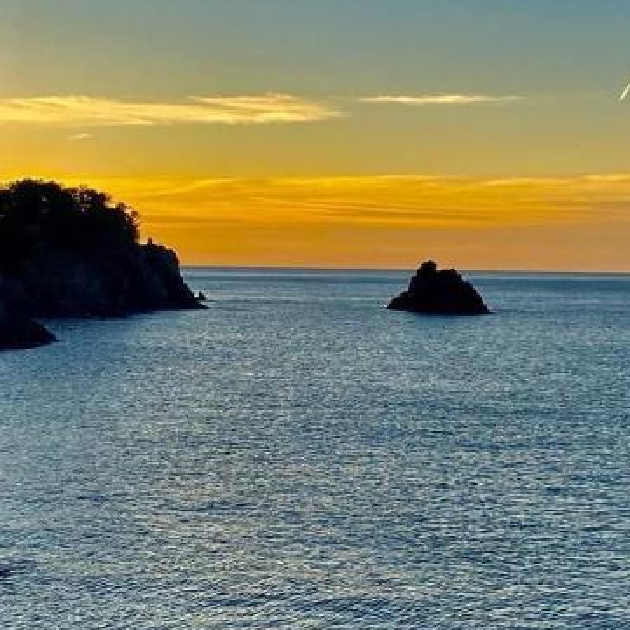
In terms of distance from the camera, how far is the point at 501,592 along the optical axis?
4127cm

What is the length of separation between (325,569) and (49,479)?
22079 mm

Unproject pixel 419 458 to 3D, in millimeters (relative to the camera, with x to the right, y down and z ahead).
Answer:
(6162, 8686, 73354)

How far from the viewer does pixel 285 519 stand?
53.7m

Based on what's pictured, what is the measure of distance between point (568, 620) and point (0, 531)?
23.0 metres

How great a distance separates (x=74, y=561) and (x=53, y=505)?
1132 cm

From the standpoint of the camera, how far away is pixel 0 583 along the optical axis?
129 feet

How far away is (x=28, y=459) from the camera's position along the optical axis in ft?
217

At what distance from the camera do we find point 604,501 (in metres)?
60.2

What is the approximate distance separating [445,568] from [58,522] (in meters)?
16.8

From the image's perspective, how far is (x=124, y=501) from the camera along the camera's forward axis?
56003mm

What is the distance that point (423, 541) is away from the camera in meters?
49.4

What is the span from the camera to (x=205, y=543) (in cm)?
4768

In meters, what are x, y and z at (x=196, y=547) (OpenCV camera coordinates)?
(-4.80, 9.22, 46.92)

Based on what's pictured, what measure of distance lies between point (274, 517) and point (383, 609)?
1605cm

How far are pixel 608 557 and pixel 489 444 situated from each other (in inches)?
1247

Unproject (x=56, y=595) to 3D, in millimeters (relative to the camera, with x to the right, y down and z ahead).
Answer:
(-8509, 9230, 38245)

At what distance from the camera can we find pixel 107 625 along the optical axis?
35.2m
